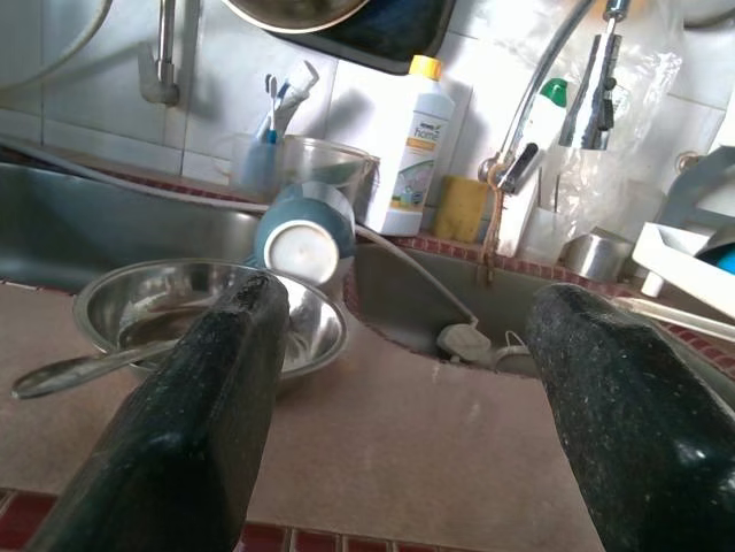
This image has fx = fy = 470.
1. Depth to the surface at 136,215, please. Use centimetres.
59.5
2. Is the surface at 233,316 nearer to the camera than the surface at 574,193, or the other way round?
surface at 233,316
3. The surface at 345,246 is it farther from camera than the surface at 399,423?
yes
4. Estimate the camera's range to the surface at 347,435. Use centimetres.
23.1
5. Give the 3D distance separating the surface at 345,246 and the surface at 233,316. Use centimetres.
27.7
